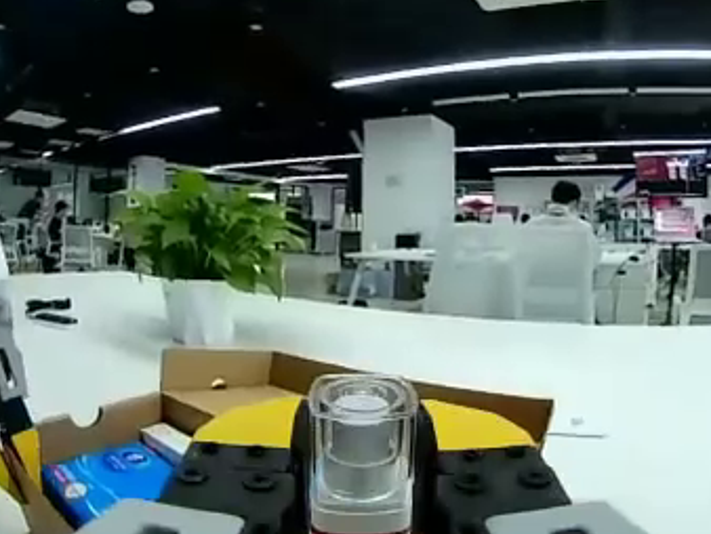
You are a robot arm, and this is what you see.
the potted plant at [202, 240] distance from the surface at [686, 411] (m) = 0.8
the potted plant at [202, 240] observed depth (m) = 0.8
the surface at [539, 110] vs the surface at [407, 59] nearer camera = surface at [407, 59]
depth of the surface at [686, 411] (m) = 0.4
farther from camera (the surface at [442, 341] vs the surface at [533, 167]) = surface at [533, 167]
